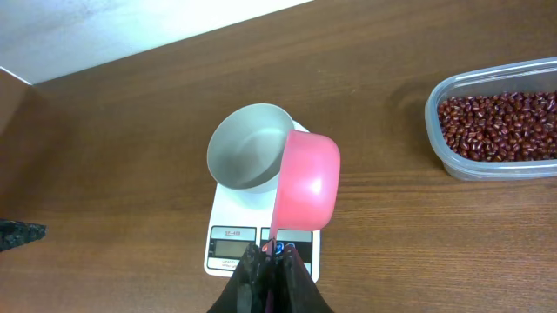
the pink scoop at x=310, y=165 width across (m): 0.023
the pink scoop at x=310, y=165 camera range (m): 0.108
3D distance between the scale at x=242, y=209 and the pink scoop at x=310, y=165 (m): 0.288
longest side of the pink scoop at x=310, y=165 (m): 0.039
